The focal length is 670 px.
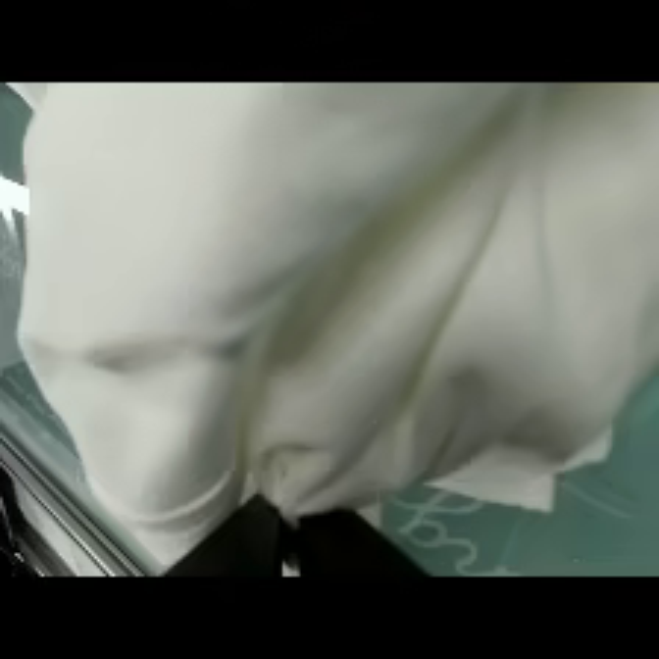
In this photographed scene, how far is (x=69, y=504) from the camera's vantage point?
51.1 centimetres
